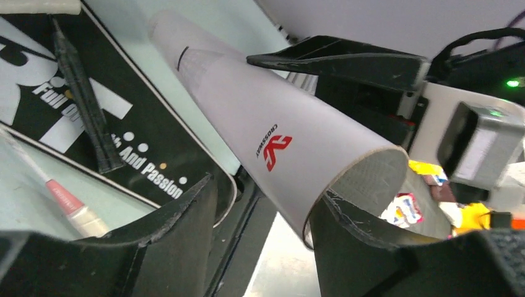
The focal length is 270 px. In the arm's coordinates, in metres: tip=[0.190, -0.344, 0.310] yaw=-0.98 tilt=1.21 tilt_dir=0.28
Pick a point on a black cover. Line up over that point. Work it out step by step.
Black cover: at (31, 77)
Spot straight below the gripper: (260, 180)
Error right in the picture ≈ -0.125 m
Error up in the picture ≈ 0.140 m
Picture right, in the arm's axes = (cos(yaw), sin(yaw)) = (cos(-0.98), sin(-0.98)) = (0.557, -0.830)
Picture up, in the arm's axes = (-sin(yaw), cos(yaw)) = (0.830, 0.557)
Move = error right × picture right + error up × picture up = -0.125 × (0.557, -0.830) + 0.140 × (0.830, 0.557) = (0.047, 0.182) m
Target = tip + move = (0.190, -0.344) + (0.047, 0.182) = (0.237, -0.162) m
Length of the move = √(0.047² + 0.182²) = 0.188 m
Lined up to begin with (within 0.02 m)? 0.188 ≥ 0.02, so no
